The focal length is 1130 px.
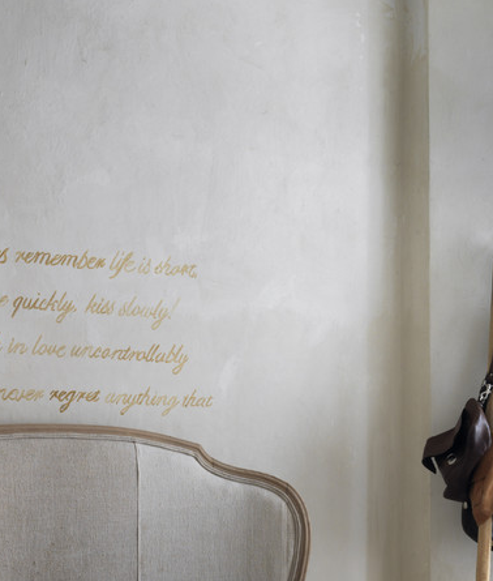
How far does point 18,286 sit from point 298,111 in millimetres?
1176

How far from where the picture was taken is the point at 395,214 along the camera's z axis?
4.04m

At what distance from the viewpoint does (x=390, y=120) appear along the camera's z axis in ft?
13.3

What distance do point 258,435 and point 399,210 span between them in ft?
3.24

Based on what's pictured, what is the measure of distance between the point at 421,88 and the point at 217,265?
40.0 inches

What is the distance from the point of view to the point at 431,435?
3852mm

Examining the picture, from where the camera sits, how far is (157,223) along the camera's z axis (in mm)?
3482

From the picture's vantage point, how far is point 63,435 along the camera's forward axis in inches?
123

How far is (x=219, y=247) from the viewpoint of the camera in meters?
3.60

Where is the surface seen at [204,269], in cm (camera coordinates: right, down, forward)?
(-13, -6, 356)

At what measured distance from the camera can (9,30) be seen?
3268mm

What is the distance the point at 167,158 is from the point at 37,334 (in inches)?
27.7

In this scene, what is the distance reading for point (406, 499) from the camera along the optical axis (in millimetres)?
3902

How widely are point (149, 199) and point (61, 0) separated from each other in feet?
2.03

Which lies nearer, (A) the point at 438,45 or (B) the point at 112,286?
(B) the point at 112,286

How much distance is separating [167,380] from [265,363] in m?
0.38

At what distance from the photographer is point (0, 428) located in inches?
119

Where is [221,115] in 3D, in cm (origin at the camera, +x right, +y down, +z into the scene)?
(-8, -54, 365)

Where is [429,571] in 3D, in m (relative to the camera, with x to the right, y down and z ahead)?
(0.62, 0.95, 3.77)
